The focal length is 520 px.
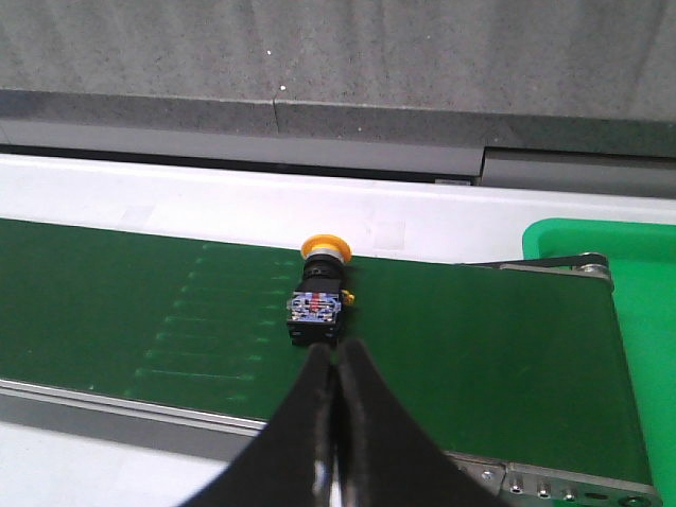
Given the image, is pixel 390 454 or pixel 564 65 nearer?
pixel 390 454

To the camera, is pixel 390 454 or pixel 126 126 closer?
pixel 390 454

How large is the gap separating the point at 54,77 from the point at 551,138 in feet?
1.812

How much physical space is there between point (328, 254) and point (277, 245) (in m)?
0.153

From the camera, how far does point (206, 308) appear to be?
38.0 centimetres

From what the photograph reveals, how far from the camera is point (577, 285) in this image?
0.381 metres

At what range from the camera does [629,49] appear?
594mm

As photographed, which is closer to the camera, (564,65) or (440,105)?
(440,105)

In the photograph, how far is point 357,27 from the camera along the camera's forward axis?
672 mm

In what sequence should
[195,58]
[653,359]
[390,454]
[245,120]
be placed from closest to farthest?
[390,454] < [653,359] < [245,120] < [195,58]

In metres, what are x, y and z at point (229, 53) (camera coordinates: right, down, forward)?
(-0.132, -0.244, 0.634)

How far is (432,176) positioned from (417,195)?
3.8 centimetres

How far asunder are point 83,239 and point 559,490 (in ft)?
1.282

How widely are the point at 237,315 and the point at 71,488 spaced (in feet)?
0.527

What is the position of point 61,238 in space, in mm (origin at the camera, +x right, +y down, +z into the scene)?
(-233, -13, 441)

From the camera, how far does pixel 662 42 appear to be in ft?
1.971

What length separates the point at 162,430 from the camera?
36.5 centimetres

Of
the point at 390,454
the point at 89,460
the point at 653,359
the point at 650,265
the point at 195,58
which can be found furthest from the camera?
the point at 195,58

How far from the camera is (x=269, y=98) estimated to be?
0.551 metres

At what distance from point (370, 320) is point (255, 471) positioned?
0.302m

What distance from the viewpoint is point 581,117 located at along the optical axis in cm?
49.7

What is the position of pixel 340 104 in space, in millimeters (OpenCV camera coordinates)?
(2, -154, 536)

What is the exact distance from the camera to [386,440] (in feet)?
0.248
